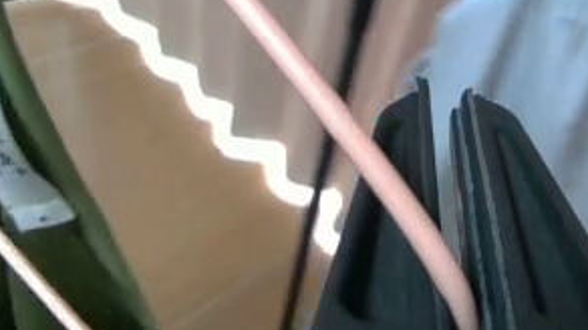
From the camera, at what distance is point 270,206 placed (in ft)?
4.569

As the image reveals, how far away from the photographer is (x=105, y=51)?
1669 mm

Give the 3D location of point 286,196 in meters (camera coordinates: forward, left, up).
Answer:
(1.410, 0.007, -0.066)

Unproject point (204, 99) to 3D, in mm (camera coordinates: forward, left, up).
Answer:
(1523, 193, 148)

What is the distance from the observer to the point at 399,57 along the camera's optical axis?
1031mm

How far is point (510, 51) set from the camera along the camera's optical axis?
385 mm

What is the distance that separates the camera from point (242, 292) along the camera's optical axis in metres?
1.258

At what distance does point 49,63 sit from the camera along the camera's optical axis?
5.371ft

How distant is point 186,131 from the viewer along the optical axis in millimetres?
1519

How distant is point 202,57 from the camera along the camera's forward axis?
4.674 ft

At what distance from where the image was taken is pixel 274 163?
1463mm
